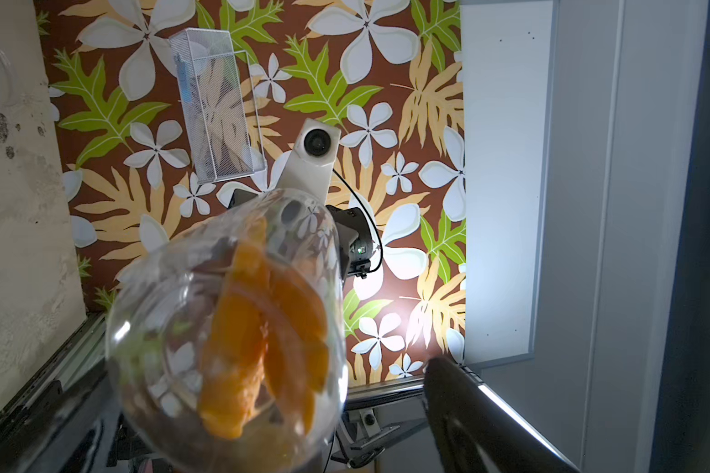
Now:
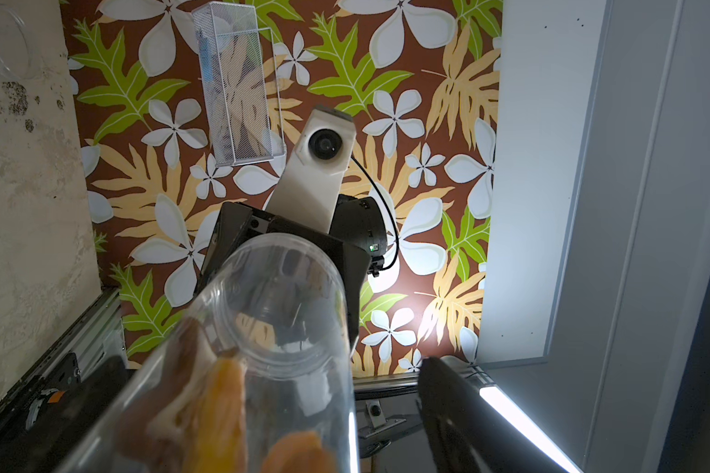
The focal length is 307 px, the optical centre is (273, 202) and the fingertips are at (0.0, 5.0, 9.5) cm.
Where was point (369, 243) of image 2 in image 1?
[357, 246]
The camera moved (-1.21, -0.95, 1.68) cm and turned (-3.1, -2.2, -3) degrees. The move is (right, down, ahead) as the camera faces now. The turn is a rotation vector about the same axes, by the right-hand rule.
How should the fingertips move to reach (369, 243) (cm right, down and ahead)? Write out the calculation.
Same point in image 1: (357, 246)
Lens distortion: small
Without the rotation = (357, 246) rotated by (3.1, 2.2, 3) degrees = (367, 234)
Shift in y = 234 - 243 = -9 px, too small to triangulate
Depth by eye ≈ 28.7 cm
Right of the camera ≈ 8.9 cm
Down from the camera ≈ 3.6 cm
From the fingertips = (right, down, depth) - fingertips = (8.9, 3.6, 28.7) - (0.0, 5.0, 9.5) = (8.9, -1.4, 19.2) cm
Between the fingers? no
